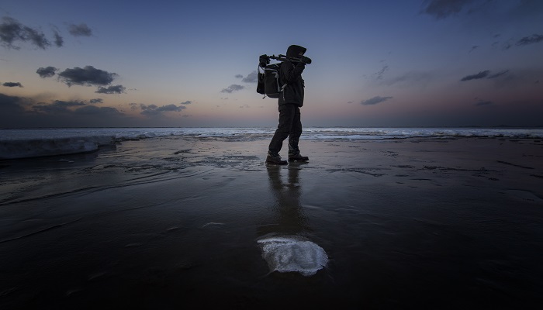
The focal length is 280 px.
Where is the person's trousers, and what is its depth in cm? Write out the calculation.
Pixel: (287, 129)
Opposite edges: (277, 153), (293, 105)
Size in pixels = sqrt((293 - 277)^2 + (153 - 105)^2) = 51 px
True size: about 76.5 cm
Distance = focal length * true size / size in pixels = 280 * 76.5 / 51 = 420.0 cm
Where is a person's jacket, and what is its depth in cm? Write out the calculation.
Pixel: (292, 78)
Opposite edges: (291, 103), (294, 45)
Size in pixels = sqrt((294 - 291)^2 + (103 - 45)^2) = 58 px
True size: about 85.7 cm
Distance = focal length * true size / size in pixels = 280 * 85.7 / 58 = 413.7 cm
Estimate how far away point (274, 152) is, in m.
3.987
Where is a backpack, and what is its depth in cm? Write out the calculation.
Pixel: (270, 80)
Opposite edges: (270, 64), (270, 97)
Size in pixels = 97 - 64 = 33 px
True size: about 49.4 cm
Distance = focal length * true size / size in pixels = 280 * 49.4 / 33 = 419.2 cm
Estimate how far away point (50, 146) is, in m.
4.999
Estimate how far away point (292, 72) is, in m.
3.919
